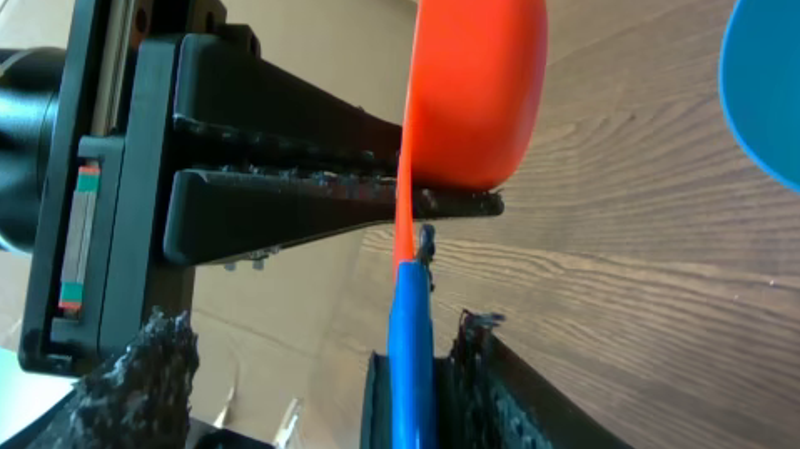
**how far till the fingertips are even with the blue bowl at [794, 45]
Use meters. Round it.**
0.16 meters

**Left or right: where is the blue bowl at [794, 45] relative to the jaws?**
right

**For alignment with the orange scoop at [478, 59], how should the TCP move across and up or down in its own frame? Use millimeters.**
30 millimeters right; 42 millimeters up

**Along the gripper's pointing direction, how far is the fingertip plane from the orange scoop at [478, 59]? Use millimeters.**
35 millimeters

